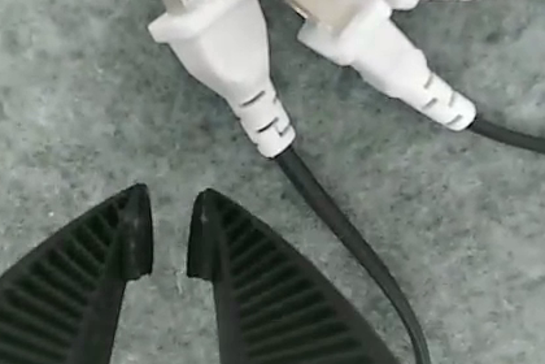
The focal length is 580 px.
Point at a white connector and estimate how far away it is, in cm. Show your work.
Position in the image: (212, 27)
Opposite edges: (187, 68), (258, 1)
Size in the image = √((258 − 187)² + (68 − 1)²) = 98 px
True size ≈ 2.0 cm
Distance from the camera = focal length × true size / size in the image = 580 × 2.0 / 98 = 11.8 cm
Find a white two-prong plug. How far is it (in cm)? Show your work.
Position in the image: (348, 27)
Opposite edges: (355, 68), (391, 9)
Size in the image = √((391 − 355)² + (68 − 9)²) = 69 px
True size ≈ 1.3 cm
Distance from the camera = focal length × true size / size in the image = 580 × 1.3 / 69 = 10.9 cm
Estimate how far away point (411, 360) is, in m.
0.145
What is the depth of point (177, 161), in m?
0.136
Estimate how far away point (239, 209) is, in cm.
11.8
